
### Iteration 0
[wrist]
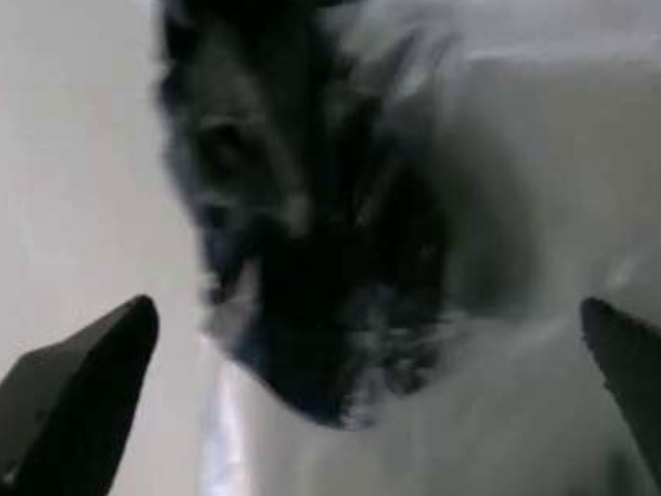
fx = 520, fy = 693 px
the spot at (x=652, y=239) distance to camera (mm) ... 112

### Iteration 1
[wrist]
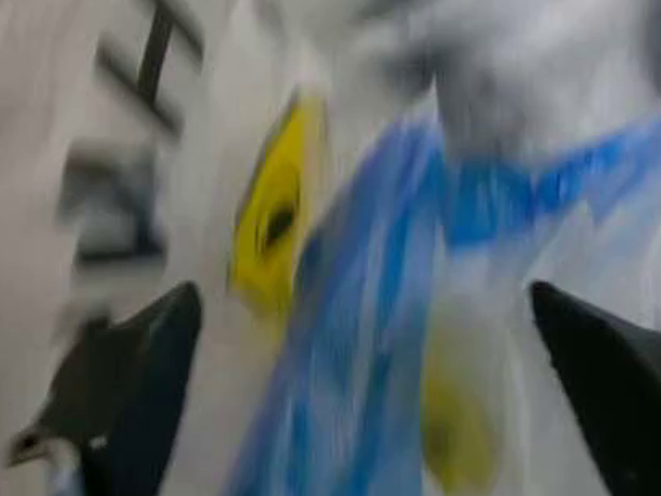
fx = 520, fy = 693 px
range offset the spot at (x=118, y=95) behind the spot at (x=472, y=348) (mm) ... 66

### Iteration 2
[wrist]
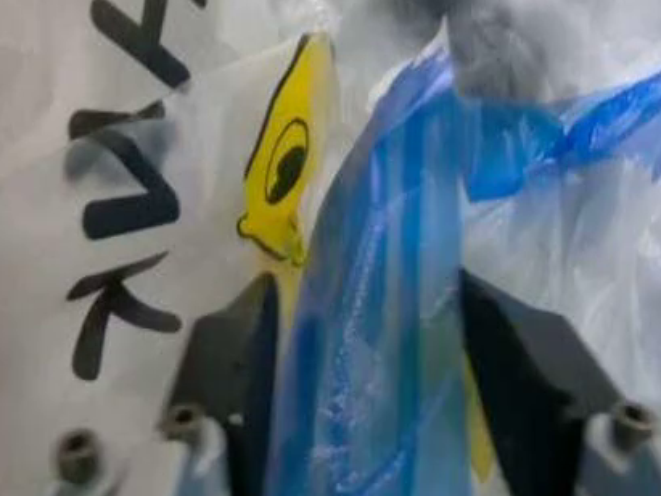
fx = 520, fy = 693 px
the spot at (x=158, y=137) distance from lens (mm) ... 267

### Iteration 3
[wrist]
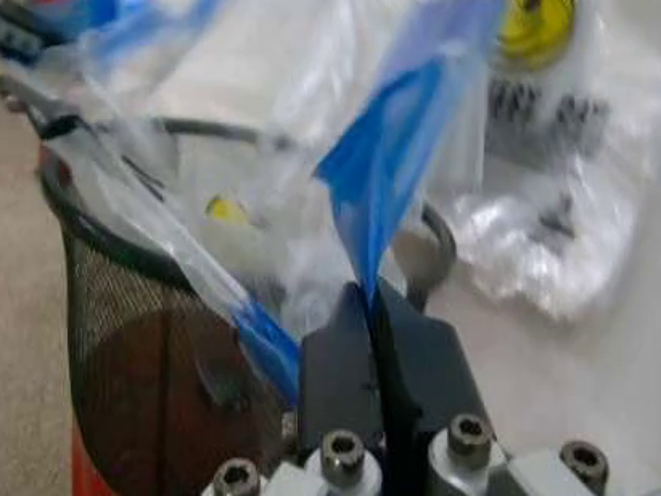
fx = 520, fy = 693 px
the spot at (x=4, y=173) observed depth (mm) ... 985
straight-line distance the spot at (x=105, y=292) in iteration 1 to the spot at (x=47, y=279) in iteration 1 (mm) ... 36

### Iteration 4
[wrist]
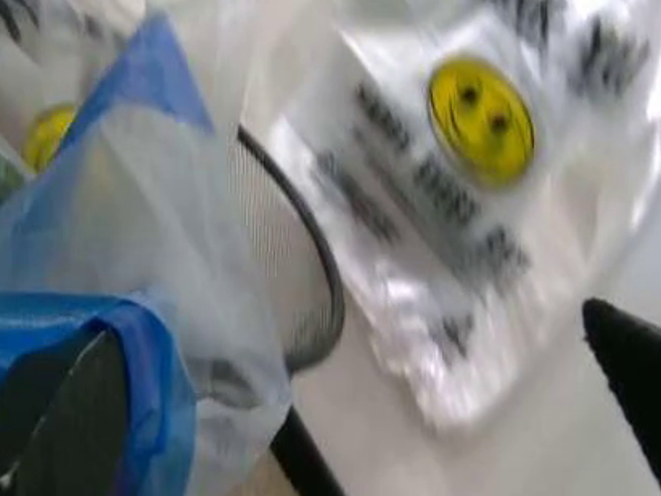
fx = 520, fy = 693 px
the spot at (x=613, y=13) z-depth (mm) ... 446
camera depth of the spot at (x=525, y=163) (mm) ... 469
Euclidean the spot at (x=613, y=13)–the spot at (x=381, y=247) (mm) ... 243

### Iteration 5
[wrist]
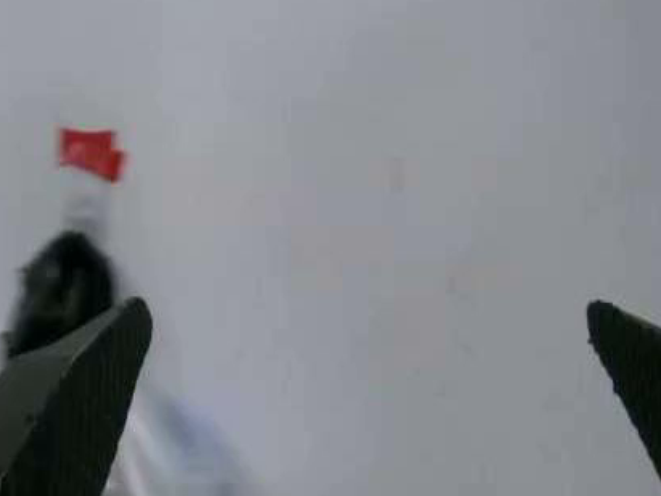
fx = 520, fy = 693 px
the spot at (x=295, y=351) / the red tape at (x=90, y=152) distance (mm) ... 216
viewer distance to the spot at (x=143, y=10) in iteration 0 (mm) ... 196
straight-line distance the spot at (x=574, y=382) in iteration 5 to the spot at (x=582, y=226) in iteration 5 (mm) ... 93
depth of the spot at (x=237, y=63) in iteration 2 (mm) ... 256
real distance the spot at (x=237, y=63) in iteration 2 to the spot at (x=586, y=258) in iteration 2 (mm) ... 166
